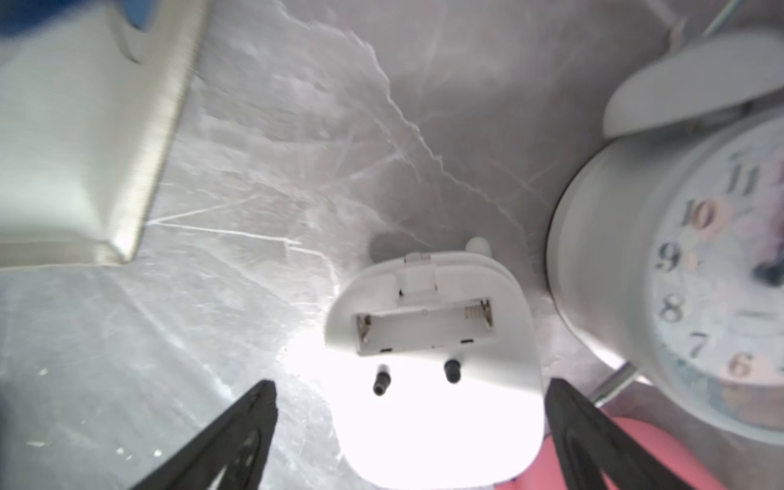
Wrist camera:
Input: Which way and how far, horizontally and vertically, to line the fingers up with the pale twin-bell clock at (679, 263)? Round it.
Output: 9 cm to the right and 4 cm up.
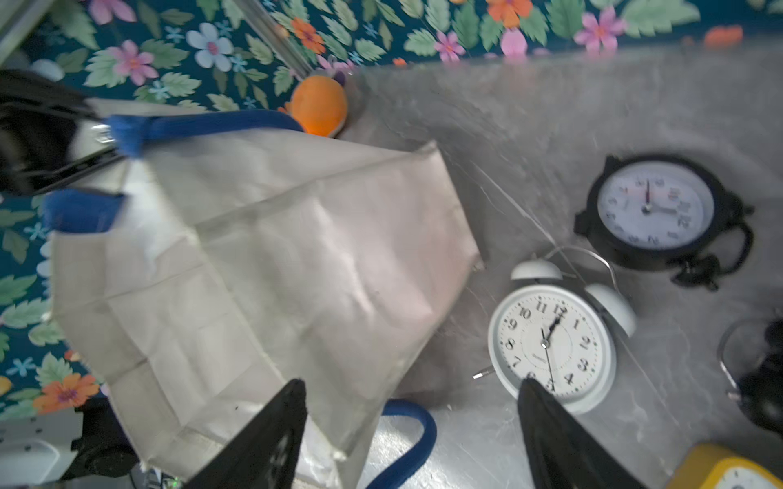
Input: Which way and how far, horizontally and vertically, to line the fingers up with the bag at (270, 263)? Round it.
Output: 8 cm to the left and 0 cm up.
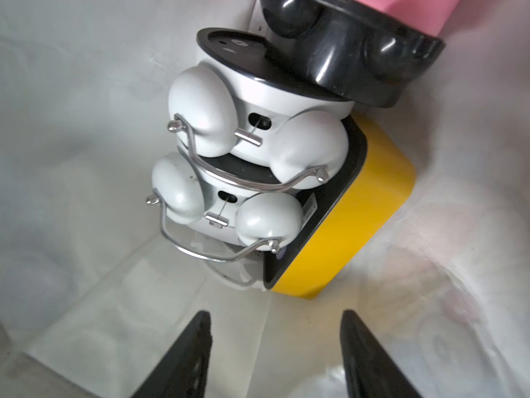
Input: Which way and how far, horizontally and vertically, to line the fingers up with the yellow clock at (347, 227)? Round it.
Output: 5 cm to the right and 0 cm up.
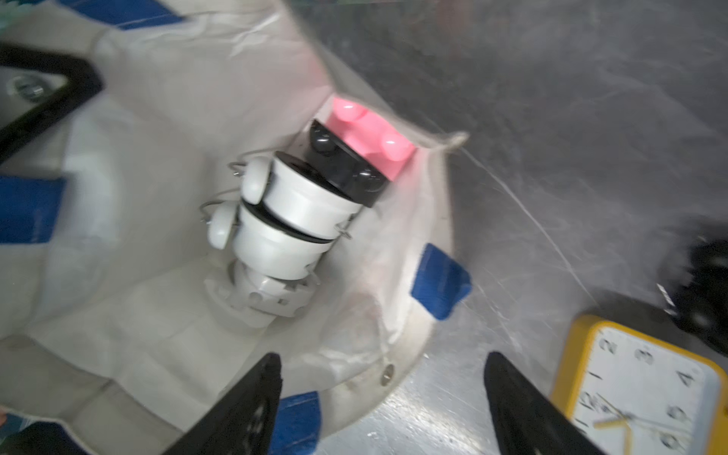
Input: Which way and how far, horizontally and vertically, to line the fingers up with the alarm clock at (645, 389)? Round it.
Output: 23 cm to the right and 13 cm down.
